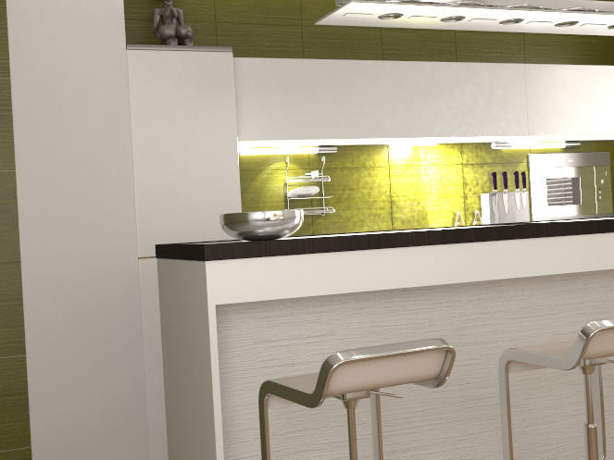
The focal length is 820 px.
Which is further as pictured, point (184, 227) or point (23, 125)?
point (184, 227)

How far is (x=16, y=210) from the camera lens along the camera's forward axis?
363 centimetres

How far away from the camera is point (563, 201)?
5474mm

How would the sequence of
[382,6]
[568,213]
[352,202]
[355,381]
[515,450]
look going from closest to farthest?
[355,381] < [382,6] < [515,450] < [352,202] < [568,213]

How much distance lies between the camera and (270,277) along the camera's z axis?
2.69m

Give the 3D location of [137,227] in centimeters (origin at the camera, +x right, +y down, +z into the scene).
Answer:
(-81, -1, 387)

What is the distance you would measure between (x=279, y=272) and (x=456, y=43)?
117 inches

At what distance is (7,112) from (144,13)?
1.08 m

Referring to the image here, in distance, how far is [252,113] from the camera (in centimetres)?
426

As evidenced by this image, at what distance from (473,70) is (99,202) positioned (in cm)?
233

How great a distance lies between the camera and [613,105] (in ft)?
17.2

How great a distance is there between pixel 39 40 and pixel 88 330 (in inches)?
53.4

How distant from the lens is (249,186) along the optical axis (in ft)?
15.1

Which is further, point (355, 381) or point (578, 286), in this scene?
point (578, 286)

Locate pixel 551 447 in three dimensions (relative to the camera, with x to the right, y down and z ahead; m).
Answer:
(0.99, 0.88, 3.40)

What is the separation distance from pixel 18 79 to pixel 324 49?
73.1 inches

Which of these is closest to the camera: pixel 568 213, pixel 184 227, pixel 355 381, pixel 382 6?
pixel 355 381

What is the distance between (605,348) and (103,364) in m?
2.26

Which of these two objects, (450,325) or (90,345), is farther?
(90,345)

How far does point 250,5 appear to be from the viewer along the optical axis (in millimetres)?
4619

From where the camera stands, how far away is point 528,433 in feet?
11.0

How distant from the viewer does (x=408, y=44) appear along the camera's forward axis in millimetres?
5034

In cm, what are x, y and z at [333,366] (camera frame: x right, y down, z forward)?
(7, 34, 204)
